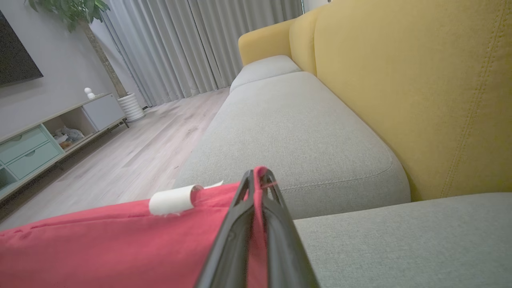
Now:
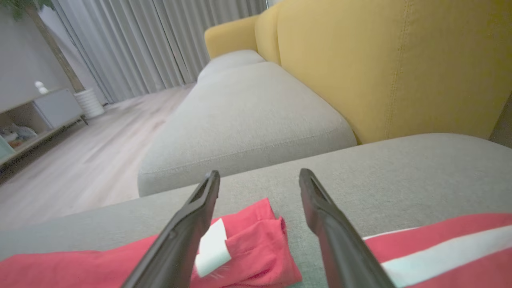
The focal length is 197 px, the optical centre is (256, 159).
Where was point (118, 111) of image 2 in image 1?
[156, 115]
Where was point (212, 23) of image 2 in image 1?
[246, 29]
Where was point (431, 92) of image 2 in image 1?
out of view
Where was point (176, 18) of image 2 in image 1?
[212, 25]
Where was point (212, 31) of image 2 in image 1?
[246, 38]
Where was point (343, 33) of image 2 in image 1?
[397, 56]
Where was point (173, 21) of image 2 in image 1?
[209, 28]
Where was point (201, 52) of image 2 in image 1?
[234, 56]
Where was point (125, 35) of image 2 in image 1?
[164, 43]
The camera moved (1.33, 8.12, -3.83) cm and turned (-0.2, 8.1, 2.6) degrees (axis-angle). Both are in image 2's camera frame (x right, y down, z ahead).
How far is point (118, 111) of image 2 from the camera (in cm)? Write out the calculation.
Match in image 1: (156, 115)
Lens distortion: small
Corrected for the turn = (156, 115) rotated by (0.2, -8.1, -2.6) degrees = (116, 116)
Disparity in y = 116 − 111 = 5 px, too small to triangulate
Estimated depth ≈ 267.4 cm
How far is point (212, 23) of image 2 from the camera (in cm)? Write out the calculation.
Match in image 1: (246, 29)
Lens distortion: small
Corrected for the turn = (246, 29) rotated by (0.2, -8.1, -2.6) degrees = (212, 27)
Disparity in y = 27 − 23 = 4 px, too small to triangulate
Estimated depth ≈ 290.4 cm
